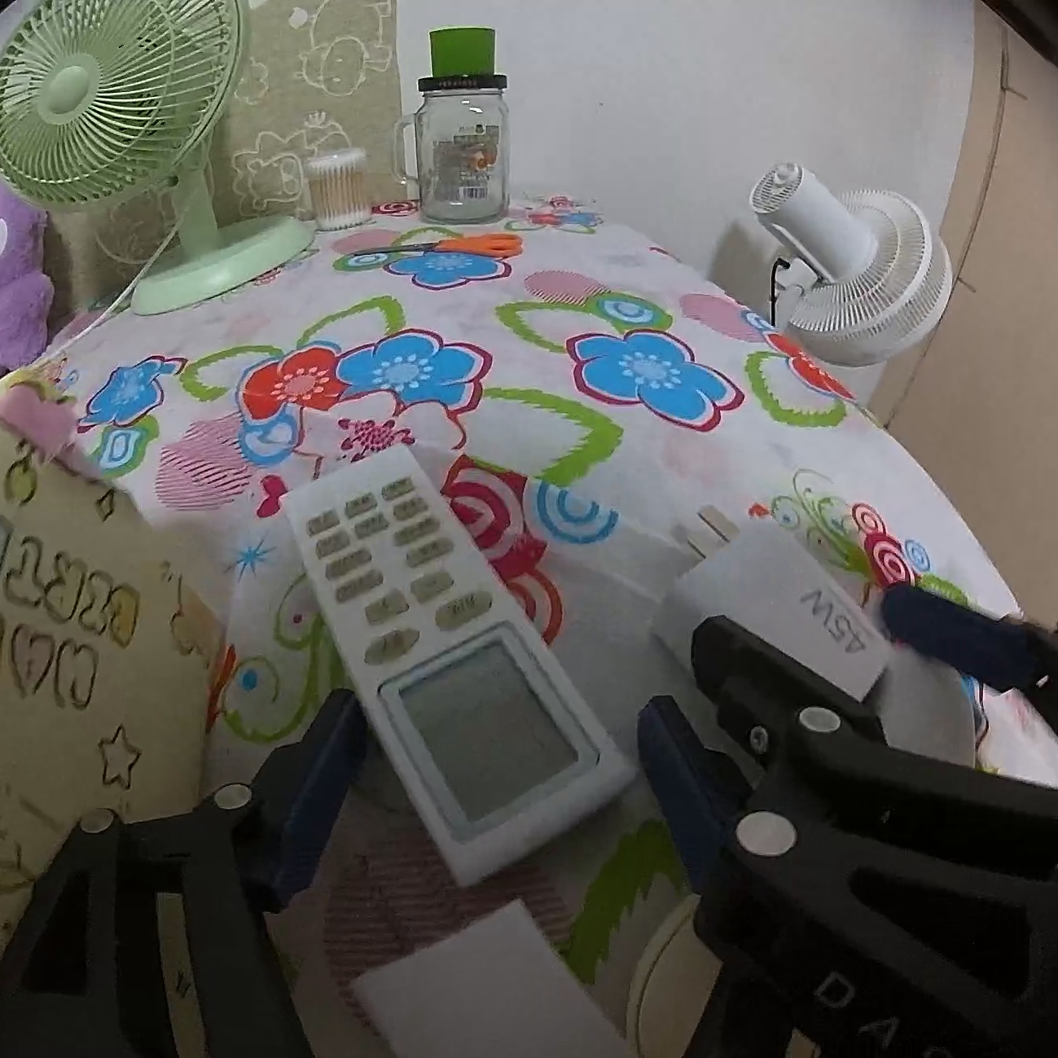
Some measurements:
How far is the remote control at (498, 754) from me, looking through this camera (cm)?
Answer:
approximately 9.7 cm
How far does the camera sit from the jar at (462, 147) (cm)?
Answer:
approximately 29.5 cm
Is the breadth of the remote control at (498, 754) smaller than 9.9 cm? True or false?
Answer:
true
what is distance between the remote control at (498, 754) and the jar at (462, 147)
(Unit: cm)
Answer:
approximately 42.6 cm
